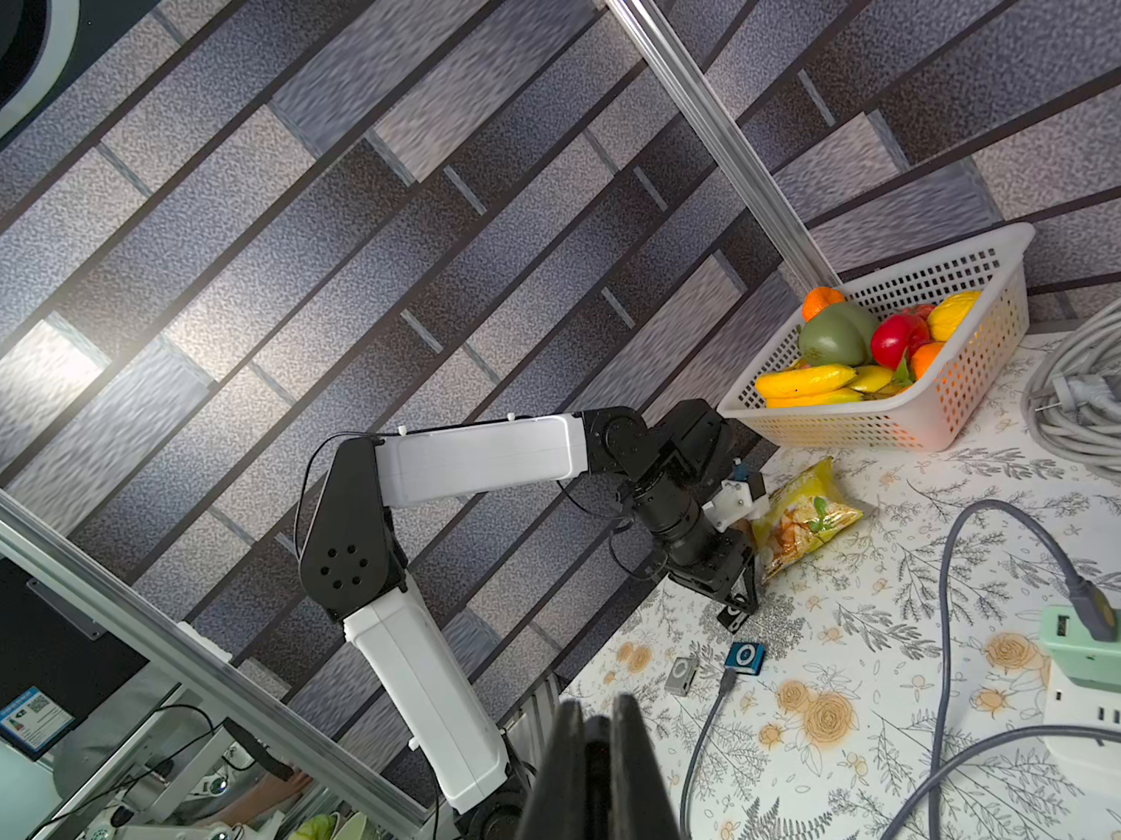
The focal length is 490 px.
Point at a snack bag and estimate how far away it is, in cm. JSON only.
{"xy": [812, 513], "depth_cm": 55.1}
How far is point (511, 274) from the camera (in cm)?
71.6
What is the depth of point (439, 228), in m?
0.685
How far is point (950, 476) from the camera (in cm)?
50.5
